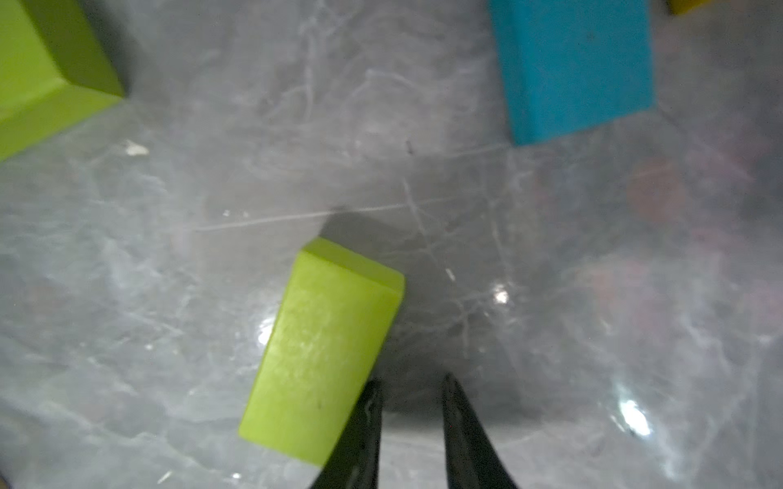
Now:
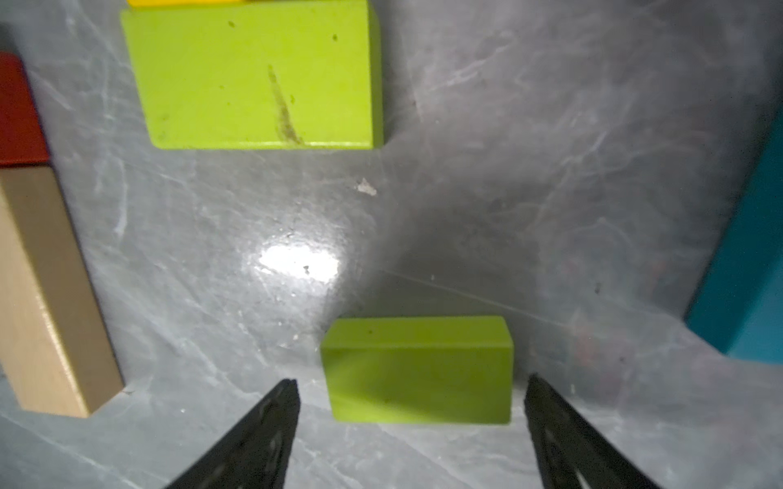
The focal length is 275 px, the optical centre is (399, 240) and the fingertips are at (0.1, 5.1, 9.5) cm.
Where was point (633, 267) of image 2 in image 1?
[430, 108]
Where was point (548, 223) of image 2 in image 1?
[322, 101]
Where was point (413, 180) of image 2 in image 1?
[174, 118]
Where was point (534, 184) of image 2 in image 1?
[286, 67]
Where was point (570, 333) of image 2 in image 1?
[411, 211]
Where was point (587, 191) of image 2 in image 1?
[339, 50]
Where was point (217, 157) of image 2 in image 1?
out of view
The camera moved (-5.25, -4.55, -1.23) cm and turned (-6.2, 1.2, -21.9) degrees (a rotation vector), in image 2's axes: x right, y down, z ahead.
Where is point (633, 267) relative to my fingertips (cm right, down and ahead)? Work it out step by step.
Match in image 1: (430, 108)
Lens distortion: small
With the camera's turn undone = (430, 108) rotated by (6.2, -1.2, 21.9) degrees = (481, 92)
Disparity in y = 92 - 267 = -175 px
Pixels from centre = 92 - 240 = -148 px
Depth = (focal length * move down - pixels from centre * move ahead) / disparity = (275 * (-4.55) - (-148) * (-1.23)) / (-175) = (-1251.25 - 182.04) / (-175) = -1433.29 / (-175) = 8.2 cm
Right of the camera = (x - centre x) * depth / focal length = (633 - 399) * 8.2 / 275 = 7.0 cm
Down from the camera = (y - centre y) * depth / focal length = (267 - 240) * 8.2 / 275 = 0.8 cm
Offset = (right, down, depth) - fingertips = (7.0, 0.8, 8.2) - (0.1, 5.1, 9.5) = (6.9, -4.3, -1.3) cm
Would closing now pinch that exact spot? no
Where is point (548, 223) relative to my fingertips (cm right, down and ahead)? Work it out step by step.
Match in image 1: (322, 101)
Lens distortion: small
With the camera's turn undone = (322, 101) rotated by (6.2, -1.2, 21.9) degrees = (378, 39)
Disparity in y = 39 - 223 = -184 px
Pixels from centre = 39 - 240 = -201 px
Depth = (focal length * move down - pixels from centre * move ahead) / disparity = (275 * (-4.55) - (-201) * (-1.23)) / (-184) = (-1251.25 - 247.23) / (-184) = -1498.48 / (-184) = 8.1 cm
Right of the camera = (x - centre x) * depth / focal length = (548 - 399) * 8.1 / 275 = 4.4 cm
Down from the camera = (y - centre y) * depth / focal length = (223 - 240) * 8.1 / 275 = -0.5 cm
Offset = (right, down, depth) - fingertips = (4.4, -0.5, 8.1) - (0.1, 5.1, 9.5) = (4.3, -5.6, -1.4) cm
Would closing now pinch that exact spot? no
